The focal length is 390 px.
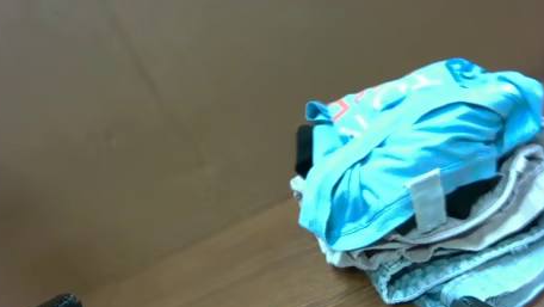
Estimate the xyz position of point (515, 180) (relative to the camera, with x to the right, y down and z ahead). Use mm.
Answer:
(196, 22, 312)

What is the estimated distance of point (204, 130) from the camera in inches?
23.18

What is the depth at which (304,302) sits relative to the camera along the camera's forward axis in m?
0.410

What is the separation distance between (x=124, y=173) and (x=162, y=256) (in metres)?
0.170

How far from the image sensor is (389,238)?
0.317 m

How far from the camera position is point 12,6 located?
502mm

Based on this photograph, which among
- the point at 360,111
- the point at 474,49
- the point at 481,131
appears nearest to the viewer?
the point at 481,131

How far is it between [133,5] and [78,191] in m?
0.304

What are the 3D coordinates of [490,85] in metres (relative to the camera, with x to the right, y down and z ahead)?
(0.177, -0.055, 0.319)

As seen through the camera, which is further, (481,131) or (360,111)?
(360,111)

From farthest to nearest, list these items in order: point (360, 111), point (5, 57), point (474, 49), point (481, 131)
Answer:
point (474, 49)
point (5, 57)
point (360, 111)
point (481, 131)

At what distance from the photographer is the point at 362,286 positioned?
39.3 cm

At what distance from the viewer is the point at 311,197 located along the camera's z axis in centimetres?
35.5

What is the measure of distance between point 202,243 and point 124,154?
0.196 meters

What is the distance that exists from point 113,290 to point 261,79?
0.441 meters

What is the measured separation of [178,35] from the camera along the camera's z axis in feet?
1.745

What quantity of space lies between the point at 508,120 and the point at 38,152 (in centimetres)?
61.0

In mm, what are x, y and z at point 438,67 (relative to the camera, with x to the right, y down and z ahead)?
(174, -89, 412)

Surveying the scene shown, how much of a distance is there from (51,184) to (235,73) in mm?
343

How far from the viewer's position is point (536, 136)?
0.323 m

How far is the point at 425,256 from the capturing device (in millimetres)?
323

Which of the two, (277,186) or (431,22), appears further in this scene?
(277,186)

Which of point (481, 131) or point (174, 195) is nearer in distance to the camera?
point (481, 131)
